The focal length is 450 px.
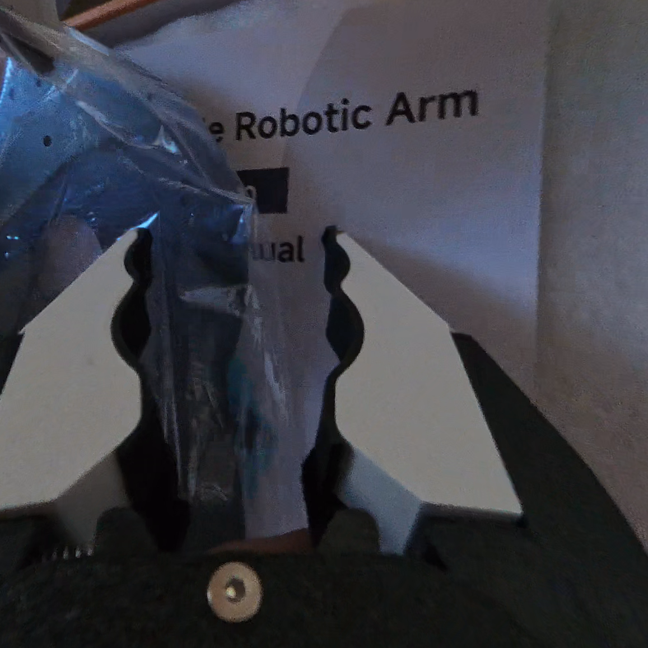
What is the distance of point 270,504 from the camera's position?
0.17 meters

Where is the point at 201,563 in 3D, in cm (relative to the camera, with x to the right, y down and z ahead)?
(-1.5, 2.7, 5.3)

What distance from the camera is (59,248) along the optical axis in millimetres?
148

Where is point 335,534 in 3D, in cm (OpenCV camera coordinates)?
(0.0, 2.7, 6.3)

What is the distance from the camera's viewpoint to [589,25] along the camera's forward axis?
0.433 feet

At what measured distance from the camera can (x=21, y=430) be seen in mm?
66

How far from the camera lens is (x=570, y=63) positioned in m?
0.13

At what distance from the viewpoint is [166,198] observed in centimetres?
13.6

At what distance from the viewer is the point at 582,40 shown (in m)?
0.13

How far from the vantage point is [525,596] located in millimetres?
61

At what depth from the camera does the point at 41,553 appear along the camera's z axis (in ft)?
0.18

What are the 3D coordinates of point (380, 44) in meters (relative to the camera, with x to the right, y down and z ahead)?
(0.017, -0.091, 0.144)

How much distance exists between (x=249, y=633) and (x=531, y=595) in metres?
0.03
